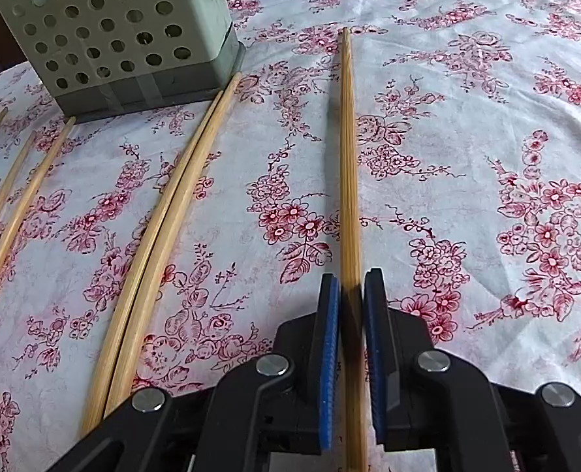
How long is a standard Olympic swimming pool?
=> A standard Olympic swimming pool is 50 metres long.
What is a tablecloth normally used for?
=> It is used to cover and protect a table.
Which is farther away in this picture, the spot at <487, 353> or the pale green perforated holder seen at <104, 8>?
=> The farther one is the pale green perforated holder seen at <104, 8>.
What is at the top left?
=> It is a pale container with round holes and a grey base.
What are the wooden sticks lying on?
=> They are lying on a white cloth with a red floral pattern.
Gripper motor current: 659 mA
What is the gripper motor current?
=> The gripper motor current is 659 mA.
